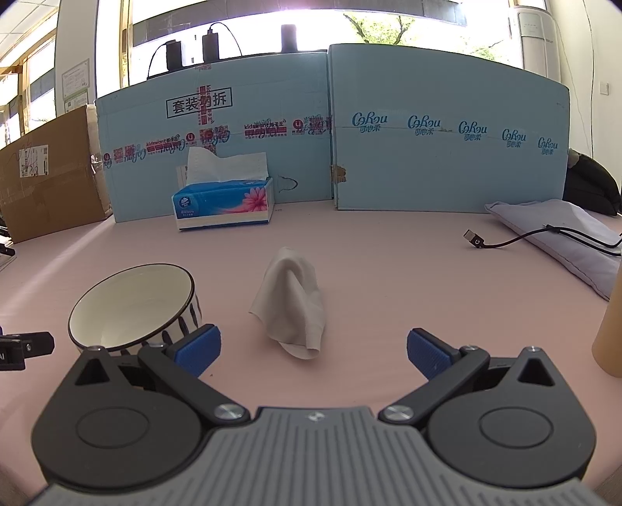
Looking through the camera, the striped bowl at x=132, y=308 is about 0.22 m away.
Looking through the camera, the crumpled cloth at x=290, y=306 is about 0.22 m away.
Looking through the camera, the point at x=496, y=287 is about 0.27 m away.
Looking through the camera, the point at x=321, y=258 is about 0.35 m away.
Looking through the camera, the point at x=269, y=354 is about 0.21 m away.
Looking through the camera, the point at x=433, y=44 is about 2.50 m away.
